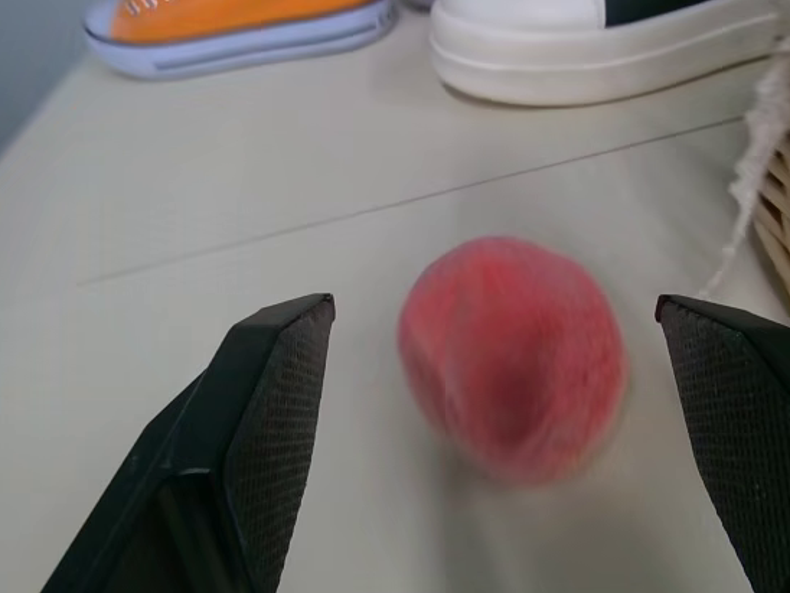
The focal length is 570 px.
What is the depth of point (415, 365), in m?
0.154
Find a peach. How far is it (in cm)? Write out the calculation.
Pixel: (512, 375)
Opposite edges: (425, 271), (605, 433)
Apparent span = sqrt((605 - 425)^2 + (433 - 271)^2) = 242 px
Real span ≈ 6.3 cm
Depth = focal length * real span / apparent span = 570 * 6.3 / 242 = 14.8 cm
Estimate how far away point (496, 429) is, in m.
0.141
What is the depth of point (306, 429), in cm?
8.7
